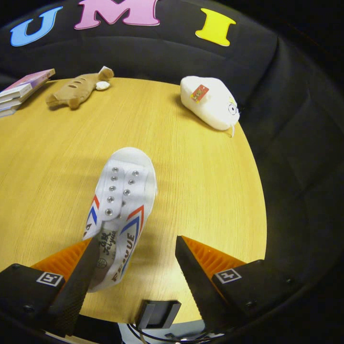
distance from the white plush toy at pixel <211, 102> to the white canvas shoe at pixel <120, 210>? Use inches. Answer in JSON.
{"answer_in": 13.0}

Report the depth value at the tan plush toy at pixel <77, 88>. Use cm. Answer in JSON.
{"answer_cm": 32.1}

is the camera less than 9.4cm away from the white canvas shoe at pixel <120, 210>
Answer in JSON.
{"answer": false}

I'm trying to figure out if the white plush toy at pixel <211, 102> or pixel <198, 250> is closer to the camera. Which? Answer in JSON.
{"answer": "pixel <198, 250>"}

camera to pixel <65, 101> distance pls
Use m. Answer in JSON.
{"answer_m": 0.315}

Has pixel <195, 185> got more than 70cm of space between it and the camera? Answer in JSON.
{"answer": false}

